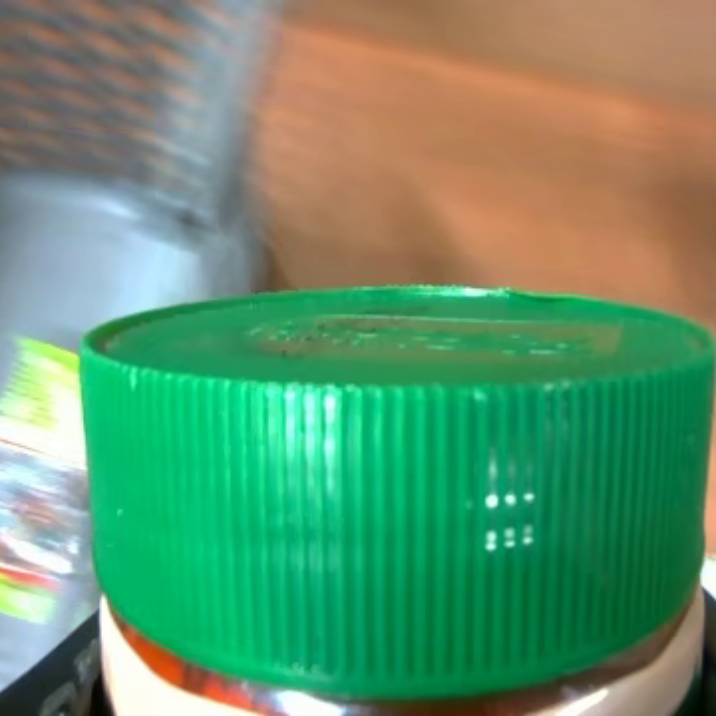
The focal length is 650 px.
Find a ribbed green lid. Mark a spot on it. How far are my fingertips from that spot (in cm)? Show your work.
Where the fingertips would meet: at (405, 589), depth ≈ 9.5 cm
Ribbed green lid: at (400, 478), depth ≈ 5.1 cm
Forward = object depth - fingertip depth = 5.1 - 9.5 = -4.4 cm
Right of the fingertips ≈ 0.0 cm
Down from the fingertips ≈ -2.4 cm
Straight-line distance = √(forward² + right² + down²) = √((-4.4)² + 0.0² + (-2.4)²) = 5.0 cm
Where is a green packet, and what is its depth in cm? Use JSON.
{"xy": [8, 478], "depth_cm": 42.7}
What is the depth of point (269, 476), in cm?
5.2
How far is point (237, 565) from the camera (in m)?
0.055
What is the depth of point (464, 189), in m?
0.544
